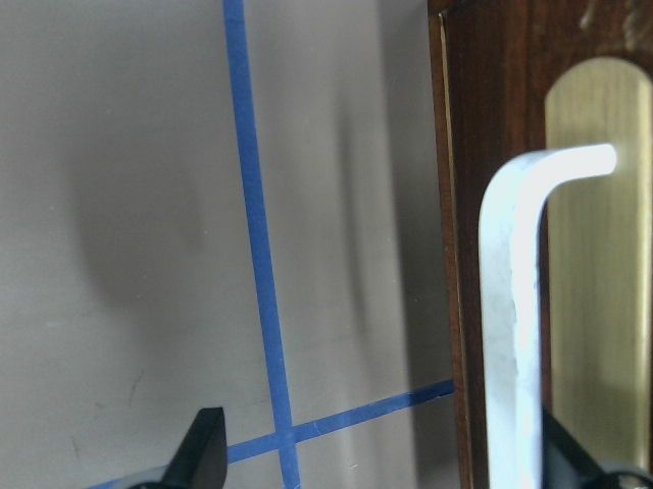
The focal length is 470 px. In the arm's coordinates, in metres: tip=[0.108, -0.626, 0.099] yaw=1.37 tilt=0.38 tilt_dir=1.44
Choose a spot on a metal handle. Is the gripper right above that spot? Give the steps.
Metal handle: pixel (510, 306)
Spot straight below the gripper: (281, 337)
Gap right in the picture ~ 0.024 m
Gap up in the picture ~ 0.043 m
Picture right, in the arm's axes = (cos(yaw), sin(yaw)) = (cos(1.37), sin(1.37)) = (0.199, 0.980)
Picture up, in the arm's axes = (-sin(yaw), cos(yaw)) = (-0.980, 0.199)
Move = gap right * picture right + gap up * picture up = 0.024 * (0.199, 0.980) + 0.043 * (-0.980, 0.199) = (-0.037, 0.032) m
Target = tip + move = (0.108, -0.626) + (-0.037, 0.032) = (0.071, -0.594) m
Length of the move = sqrt((-0.037)**2 + 0.032**2) = 0.049 m
Lined up (within 0.02 m)? 0.049 >= 0.02, so no
